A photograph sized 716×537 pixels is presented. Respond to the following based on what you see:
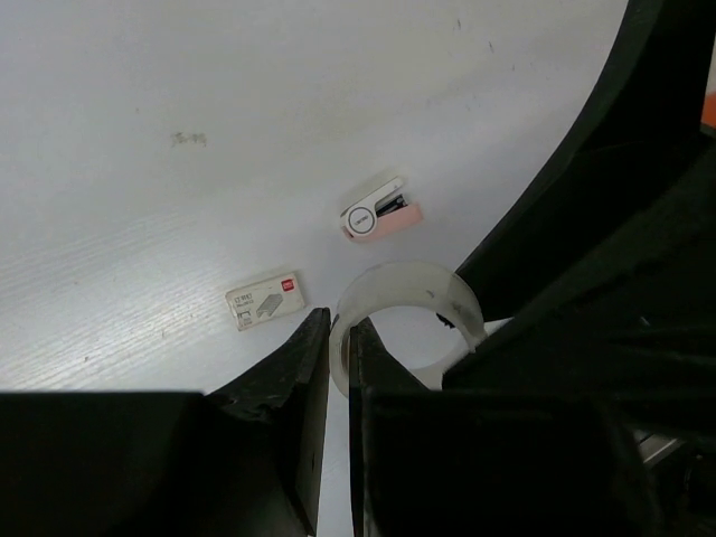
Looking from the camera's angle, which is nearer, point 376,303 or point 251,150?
point 376,303

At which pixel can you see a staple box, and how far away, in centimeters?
[265, 303], 33.6 centimeters

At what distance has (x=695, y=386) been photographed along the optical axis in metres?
0.10

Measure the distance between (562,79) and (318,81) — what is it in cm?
23.9

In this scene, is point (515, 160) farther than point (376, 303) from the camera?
Yes

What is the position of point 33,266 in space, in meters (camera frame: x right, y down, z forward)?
(-0.234, -0.004, 0.312)

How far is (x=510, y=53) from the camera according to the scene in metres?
0.41

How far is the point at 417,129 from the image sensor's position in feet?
1.26

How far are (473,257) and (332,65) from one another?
292mm

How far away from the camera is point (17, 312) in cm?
30.9

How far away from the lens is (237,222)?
1.137 ft

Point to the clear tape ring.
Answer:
(408, 276)

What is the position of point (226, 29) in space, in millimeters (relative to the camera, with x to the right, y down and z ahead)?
(-105, -195, 350)

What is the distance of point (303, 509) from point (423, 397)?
0.205 feet

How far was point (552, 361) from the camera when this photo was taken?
108 mm

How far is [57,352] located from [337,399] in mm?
211

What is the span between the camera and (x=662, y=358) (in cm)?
10.1

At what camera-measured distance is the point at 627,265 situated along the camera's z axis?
0.09 m
